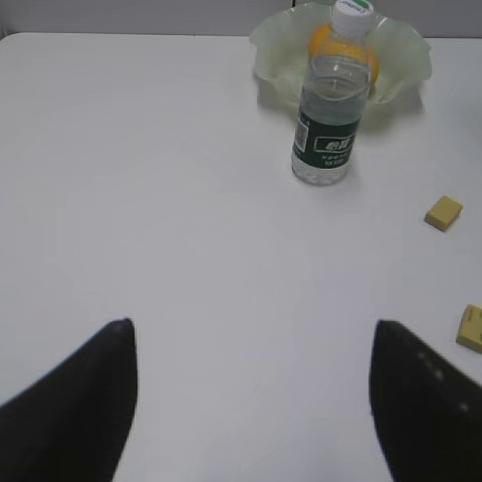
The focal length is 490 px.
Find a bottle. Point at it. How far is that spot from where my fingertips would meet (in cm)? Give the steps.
Where the fingertips would meet: at (250, 353), depth ≈ 12.0 cm
Bottle: at (335, 89), depth ≈ 42.1 cm
Forward = object depth − fingertip depth = 42.1 − 12.0 = 30.1 cm
Right of the fingertips ≈ 7.8 cm
Down from the fingertips ≈ -14.5 cm
Straight-line distance = √(forward² + right² + down²) = √(30.1² + 7.8² + (-14.5)²) = 34.3 cm
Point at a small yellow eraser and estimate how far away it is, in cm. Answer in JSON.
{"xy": [476, 325], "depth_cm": 38.3}
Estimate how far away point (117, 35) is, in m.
0.683
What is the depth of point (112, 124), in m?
0.555
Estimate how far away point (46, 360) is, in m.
0.366
